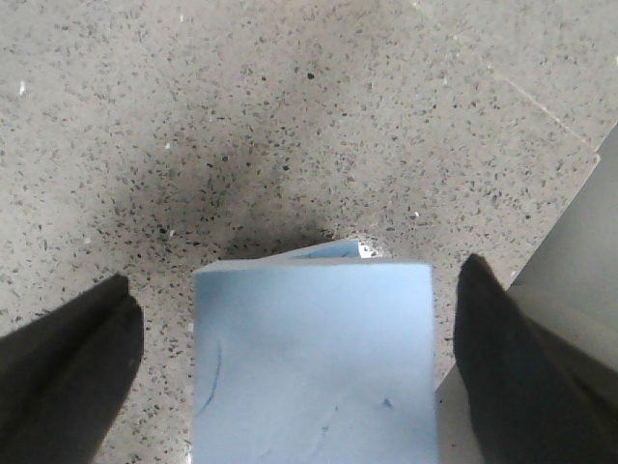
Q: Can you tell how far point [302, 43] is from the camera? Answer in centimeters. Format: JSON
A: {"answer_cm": 23.7}
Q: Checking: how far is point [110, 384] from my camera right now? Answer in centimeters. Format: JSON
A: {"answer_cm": 8.7}
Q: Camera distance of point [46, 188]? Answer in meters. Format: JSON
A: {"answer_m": 0.223}
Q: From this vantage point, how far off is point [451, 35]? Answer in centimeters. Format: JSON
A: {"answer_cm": 24.2}
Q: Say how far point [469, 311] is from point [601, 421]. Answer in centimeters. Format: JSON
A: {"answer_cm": 3.9}
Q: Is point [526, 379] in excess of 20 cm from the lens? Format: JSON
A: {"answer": false}
